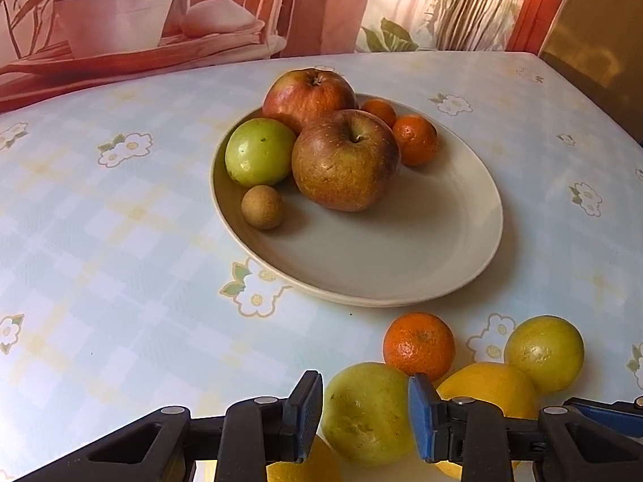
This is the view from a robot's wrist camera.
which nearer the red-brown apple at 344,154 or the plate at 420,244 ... the red-brown apple
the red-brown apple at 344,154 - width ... 6.2 cm
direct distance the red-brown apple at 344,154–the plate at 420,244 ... 8.3 cm
